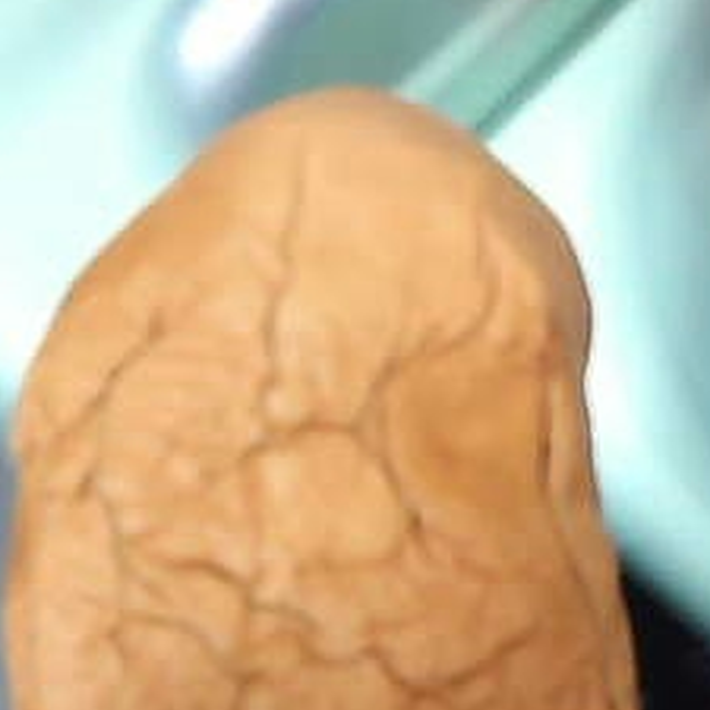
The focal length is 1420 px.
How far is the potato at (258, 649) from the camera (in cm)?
10.5
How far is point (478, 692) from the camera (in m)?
0.098
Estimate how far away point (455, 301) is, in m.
0.106
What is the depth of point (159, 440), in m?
0.102
